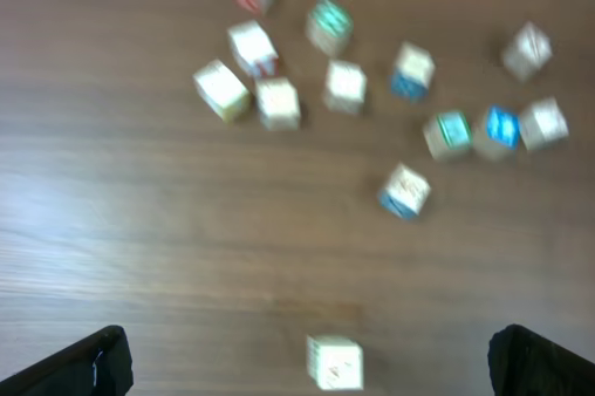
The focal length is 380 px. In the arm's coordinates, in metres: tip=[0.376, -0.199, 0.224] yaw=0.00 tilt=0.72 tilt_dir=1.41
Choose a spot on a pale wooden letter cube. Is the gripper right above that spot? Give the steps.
Pale wooden letter cube: at (220, 88)
Where the gripper would land: (278, 319)
Offset right in the image ~ -0.058 m
Offset up in the image ~ 0.198 m
Image right, in the arm's axes = (cos(yaw), sin(yaw)) = (cos(0.00), sin(0.00)) = (1.000, 0.000)
Image up, in the arm's axes = (-sin(yaw), cos(yaw)) = (0.000, 1.000)
Move = offset right * image right + offset up * image up = -0.058 * (1.000, 0.000) + 0.198 * (0.000, 1.000) = (-0.058, 0.198) m
New position = tip + move = (0.376, -0.199) + (-0.058, 0.198) = (0.318, -0.001) m
Distance to move = sqrt((-0.058)**2 + 0.198**2) = 0.206 m
Lined up (within 0.02 m)? 0.206 >= 0.02, so no
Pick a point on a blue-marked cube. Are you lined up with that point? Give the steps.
Blue-marked cube: at (403, 195)
Where the gripper would land: (278, 319)
Offset right in the image ~ 0.106 m
Offset up in the image ~ 0.107 m
Image right, in the arm's axes = (cos(yaw), sin(yaw)) = (cos(0.00), sin(0.00)) = (1.000, 0.000)
Image up, in the arm's axes = (-sin(yaw), cos(yaw)) = (0.000, 1.000)
Move = offset right * image right + offset up * image up = 0.106 * (1.000, 0.000) + 0.107 * (0.000, 1.000) = (0.106, 0.107) m
New position = tip + move = (0.376, -0.199) + (0.106, 0.107) = (0.482, -0.092) m
Distance to move = sqrt(0.106**2 + 0.107**2) = 0.151 m
Lined up (within 0.02 m)? 0.151 >= 0.02, so no
